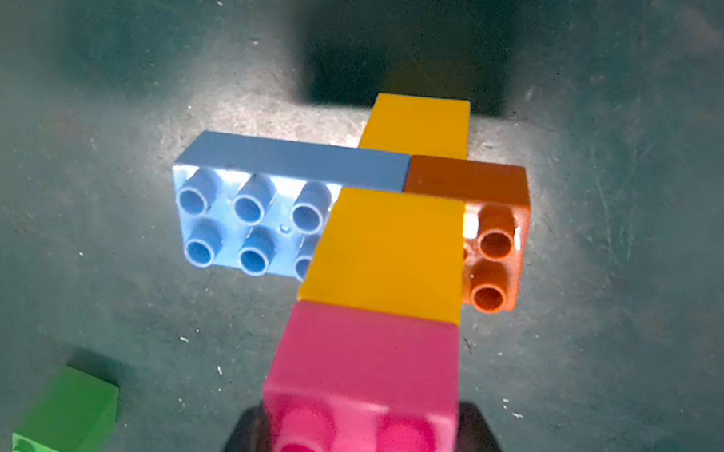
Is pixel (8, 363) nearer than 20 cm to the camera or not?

no

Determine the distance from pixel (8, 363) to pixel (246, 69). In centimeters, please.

Taking depth into account, pixel (8, 363) and pixel (246, 69) are 23.1 cm apart.

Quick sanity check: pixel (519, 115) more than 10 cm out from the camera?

yes

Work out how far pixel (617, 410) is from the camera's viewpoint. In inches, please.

Along the camera's viewing axis, pixel (617, 410) is 9.6 in out.

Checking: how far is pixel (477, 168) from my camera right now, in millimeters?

The estimated depth of pixel (477, 168) from the camera is 144 mm.

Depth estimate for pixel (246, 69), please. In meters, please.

Relative to the camera, pixel (246, 69) sits at a depth of 0.189 m.

